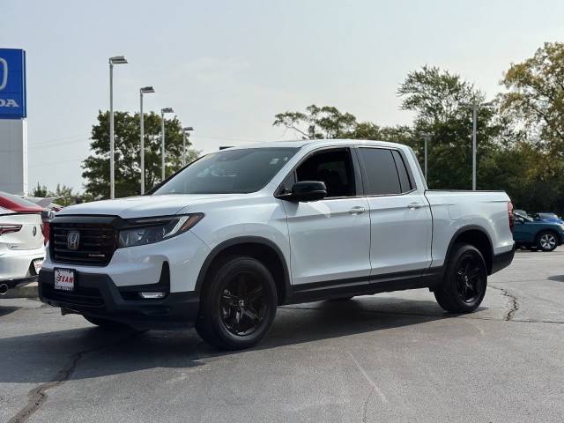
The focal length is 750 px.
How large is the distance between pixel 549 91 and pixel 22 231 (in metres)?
47.9

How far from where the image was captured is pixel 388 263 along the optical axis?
761 cm

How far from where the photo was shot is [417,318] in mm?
8430

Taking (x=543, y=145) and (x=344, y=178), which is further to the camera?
(x=543, y=145)

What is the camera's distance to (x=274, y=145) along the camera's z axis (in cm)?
752

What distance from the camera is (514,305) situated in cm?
944

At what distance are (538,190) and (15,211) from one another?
5937cm

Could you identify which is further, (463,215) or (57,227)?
(463,215)

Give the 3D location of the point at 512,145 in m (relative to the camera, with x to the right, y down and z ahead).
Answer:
(19.95, -5.68, 65.06)

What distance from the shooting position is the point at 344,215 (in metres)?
7.18

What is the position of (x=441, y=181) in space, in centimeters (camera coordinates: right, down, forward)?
(1395, -258, 6556)

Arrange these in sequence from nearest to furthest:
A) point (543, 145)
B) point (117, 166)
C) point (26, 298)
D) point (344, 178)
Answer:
point (344, 178) < point (26, 298) < point (543, 145) < point (117, 166)

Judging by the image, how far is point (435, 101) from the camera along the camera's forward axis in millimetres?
72125

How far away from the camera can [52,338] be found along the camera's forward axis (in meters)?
7.16

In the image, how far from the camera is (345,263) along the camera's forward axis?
23.6ft

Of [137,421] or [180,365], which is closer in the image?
[137,421]

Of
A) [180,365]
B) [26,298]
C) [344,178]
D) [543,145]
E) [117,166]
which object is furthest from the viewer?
[117,166]

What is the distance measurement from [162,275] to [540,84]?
49.4 meters

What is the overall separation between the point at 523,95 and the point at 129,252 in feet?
162

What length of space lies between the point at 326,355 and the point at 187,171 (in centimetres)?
258

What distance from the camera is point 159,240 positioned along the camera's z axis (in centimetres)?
598

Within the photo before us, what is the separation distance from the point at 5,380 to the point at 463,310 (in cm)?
516

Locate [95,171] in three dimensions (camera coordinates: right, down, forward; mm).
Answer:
(-16182, -3481, 65250)
